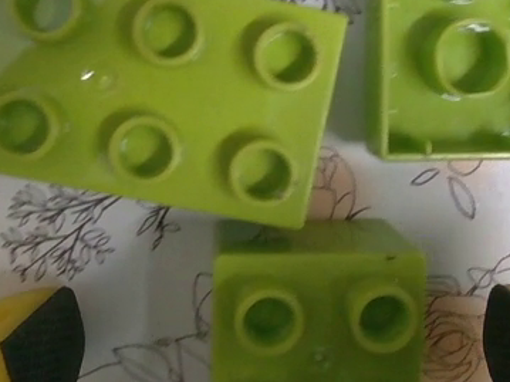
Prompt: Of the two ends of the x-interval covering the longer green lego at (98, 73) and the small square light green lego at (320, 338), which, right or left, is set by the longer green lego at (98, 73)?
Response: Left.

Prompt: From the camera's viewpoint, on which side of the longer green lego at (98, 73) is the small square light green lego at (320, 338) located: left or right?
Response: Right.

